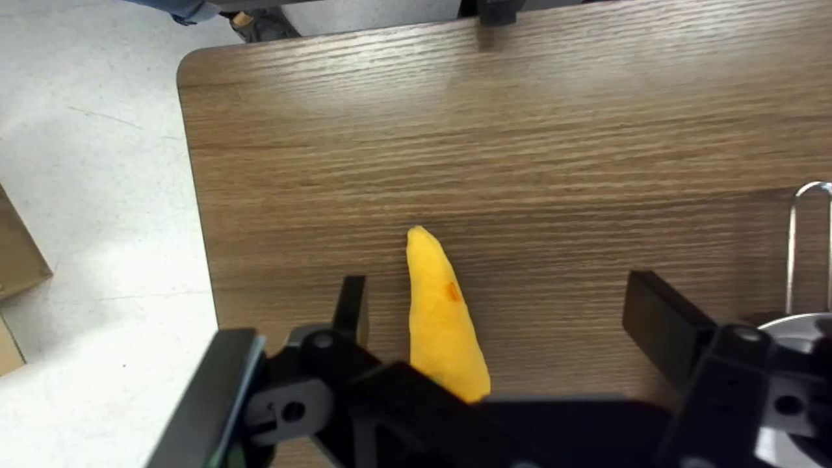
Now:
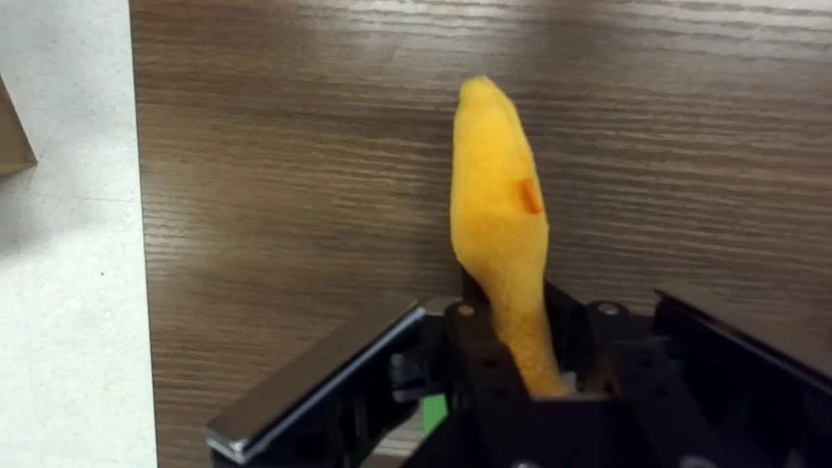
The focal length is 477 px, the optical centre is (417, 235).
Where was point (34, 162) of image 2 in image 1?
[50, 275]
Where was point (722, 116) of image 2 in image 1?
[568, 255]
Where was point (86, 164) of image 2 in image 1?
[97, 268]
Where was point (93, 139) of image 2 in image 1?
[102, 245]
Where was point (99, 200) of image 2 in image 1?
[113, 299]
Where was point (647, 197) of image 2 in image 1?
[536, 305]
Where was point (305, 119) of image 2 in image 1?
[323, 288]
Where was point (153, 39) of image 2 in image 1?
[222, 254]
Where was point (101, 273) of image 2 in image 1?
[123, 365]
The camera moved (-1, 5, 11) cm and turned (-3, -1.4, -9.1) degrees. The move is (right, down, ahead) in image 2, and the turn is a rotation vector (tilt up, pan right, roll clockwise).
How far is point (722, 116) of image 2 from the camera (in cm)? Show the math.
Match in image 1: (568, 255)
Lens distortion: small
Without the rotation = (568, 255) rotated by (3, 1.4, 9.1) degrees = (577, 255)
Parallax in x = 577 − 722 = -145 px
Pixels from centre = 577 − 417 = 160 px
Depth = (focal length × move right − pixels from centre × move ahead) / parallax = (477 × (-1) − 160 × 11) / (-145) = (-477 − 1760) / (-145) = -2237 / (-145) = 15.4 cm
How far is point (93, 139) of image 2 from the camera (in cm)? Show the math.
Match in image 1: (102, 245)
Lens distortion: small
Without the rotation = (102, 245) rotated by (3, 1.4, 9.1) degrees = (122, 172)
Parallax in y = 172 − 139 = 33 px
Pixels from centre = 172 − 235 = -63 px
Depth = (focal length × move down − pixels from centre × move ahead) / parallax = (477 × 5 − (-63) × 11) / 33 = (2385 − (-693)) / 33 = 3078 / 33 = 93.3 cm
